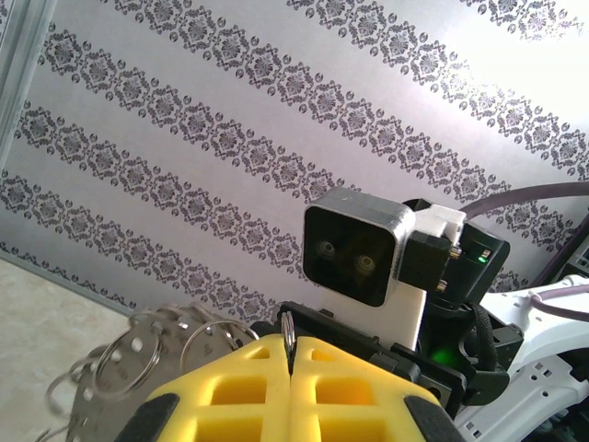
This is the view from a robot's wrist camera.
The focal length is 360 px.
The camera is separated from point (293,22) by 0.575 meters.
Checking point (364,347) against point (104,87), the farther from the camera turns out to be point (104,87).
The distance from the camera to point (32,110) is 0.611 meters.
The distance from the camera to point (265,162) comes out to 0.636 meters.
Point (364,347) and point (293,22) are 0.561 meters apart.
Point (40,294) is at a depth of 0.565 meters.
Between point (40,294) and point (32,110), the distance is 0.312 meters.
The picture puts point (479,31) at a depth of 0.580 meters.
